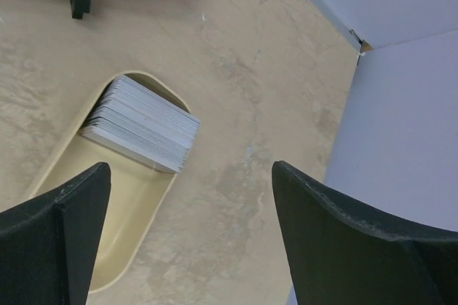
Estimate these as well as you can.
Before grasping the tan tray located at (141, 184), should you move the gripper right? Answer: Nope
